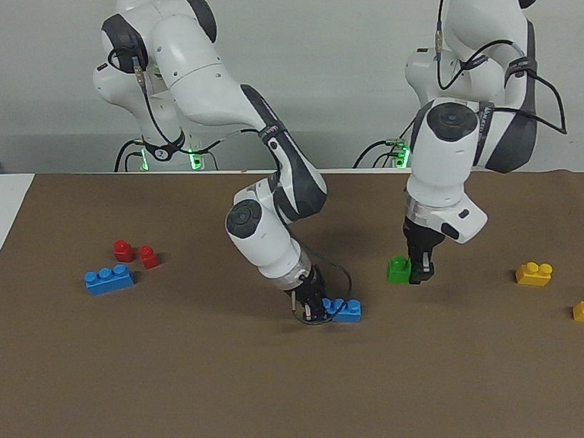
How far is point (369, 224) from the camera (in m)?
1.14
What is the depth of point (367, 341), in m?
0.95
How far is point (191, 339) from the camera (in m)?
0.94
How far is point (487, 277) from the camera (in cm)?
104.2
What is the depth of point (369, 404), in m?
0.87
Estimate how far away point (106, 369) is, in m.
0.90
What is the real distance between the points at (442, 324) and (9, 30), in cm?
169.2
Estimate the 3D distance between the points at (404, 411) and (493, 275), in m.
0.41
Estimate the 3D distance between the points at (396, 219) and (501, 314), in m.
0.34
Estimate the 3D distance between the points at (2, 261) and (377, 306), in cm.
89.2
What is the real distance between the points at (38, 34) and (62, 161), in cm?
58.3
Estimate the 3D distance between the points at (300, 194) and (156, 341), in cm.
45.8
